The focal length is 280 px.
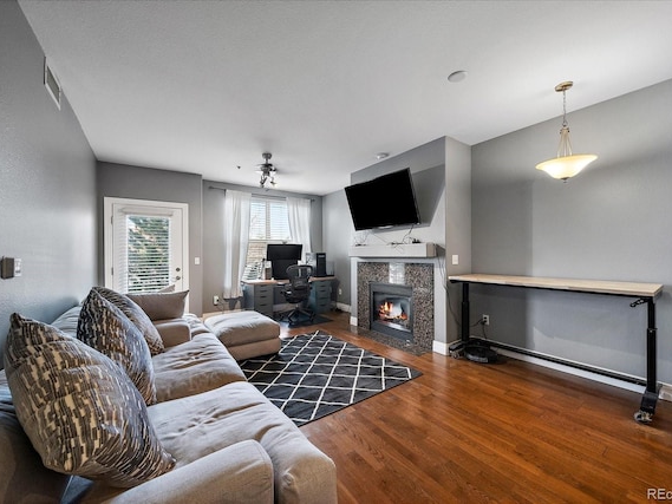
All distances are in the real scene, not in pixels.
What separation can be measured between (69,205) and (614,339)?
198 inches

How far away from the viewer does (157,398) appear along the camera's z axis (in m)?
1.63

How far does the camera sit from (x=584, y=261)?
2.67 m

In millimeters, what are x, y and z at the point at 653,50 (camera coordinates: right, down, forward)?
(2200, -1396, 1874)

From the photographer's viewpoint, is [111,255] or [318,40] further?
[111,255]

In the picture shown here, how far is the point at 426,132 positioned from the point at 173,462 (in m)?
3.44

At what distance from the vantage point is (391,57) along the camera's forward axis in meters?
1.96

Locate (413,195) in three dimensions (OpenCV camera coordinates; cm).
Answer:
(97, -70, 344)

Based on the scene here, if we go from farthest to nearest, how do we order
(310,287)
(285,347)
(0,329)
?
1. (310,287)
2. (285,347)
3. (0,329)

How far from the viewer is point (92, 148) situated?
12.1 feet

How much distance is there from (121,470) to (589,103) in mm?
4035

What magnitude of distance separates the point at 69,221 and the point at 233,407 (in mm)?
2421

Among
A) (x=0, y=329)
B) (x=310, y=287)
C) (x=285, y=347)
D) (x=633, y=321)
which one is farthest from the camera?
(x=310, y=287)

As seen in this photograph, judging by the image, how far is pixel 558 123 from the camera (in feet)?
9.31

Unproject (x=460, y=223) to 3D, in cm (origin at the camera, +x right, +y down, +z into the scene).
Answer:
(157, -36, 351)

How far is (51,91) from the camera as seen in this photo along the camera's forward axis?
2082mm

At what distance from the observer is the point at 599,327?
254 centimetres

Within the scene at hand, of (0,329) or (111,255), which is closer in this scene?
(0,329)

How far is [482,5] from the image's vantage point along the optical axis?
5.05ft

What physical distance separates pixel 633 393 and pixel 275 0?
12.9ft

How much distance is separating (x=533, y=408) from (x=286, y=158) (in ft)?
12.8

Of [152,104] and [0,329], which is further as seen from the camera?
[152,104]

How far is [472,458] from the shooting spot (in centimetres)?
166
